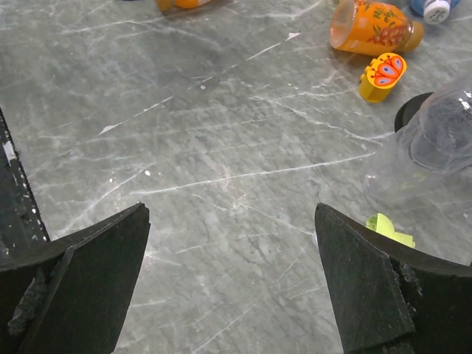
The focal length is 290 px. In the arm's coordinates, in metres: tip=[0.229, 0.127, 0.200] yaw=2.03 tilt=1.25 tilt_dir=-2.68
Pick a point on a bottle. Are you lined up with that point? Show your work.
Bottle: at (367, 27)
Where the gripper would land if lowered vertically: (238, 254)
Gap right in the picture ≈ 0.160 m
Gap up in the picture ≈ 0.269 m
Picture right, in the arm's axes = (cos(yaw), sin(yaw)) = (cos(2.03), sin(2.03)) = (-0.443, 0.896)
Picture up, in the arm's axes = (-sin(yaw), cos(yaw)) = (-0.896, -0.443)
Move = gap right × picture right + gap up × picture up = 0.160 × (-0.443, 0.896) + 0.269 × (-0.896, -0.443) = (-0.312, 0.024) m
Target = tip + move = (0.229, 0.127) + (-0.312, 0.024) = (-0.083, 0.151) m
Distance to move = √((-0.312)² + 0.024²) = 0.313 m
Lined up (within 0.02 m)? 0.313 ≥ 0.02, so no
